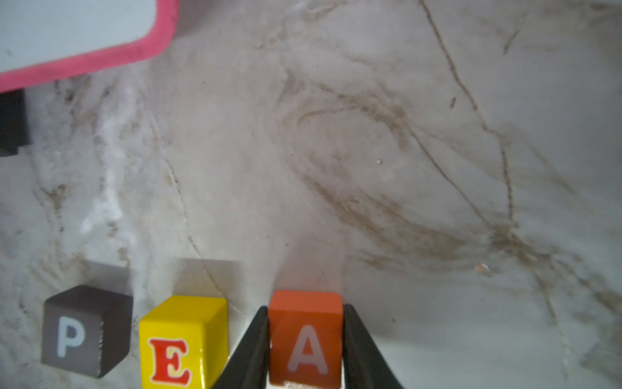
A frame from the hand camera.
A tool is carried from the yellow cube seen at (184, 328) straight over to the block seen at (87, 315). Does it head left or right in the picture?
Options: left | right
left
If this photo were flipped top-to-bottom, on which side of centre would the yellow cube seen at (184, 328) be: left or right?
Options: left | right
left
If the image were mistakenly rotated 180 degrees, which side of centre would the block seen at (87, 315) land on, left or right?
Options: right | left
right
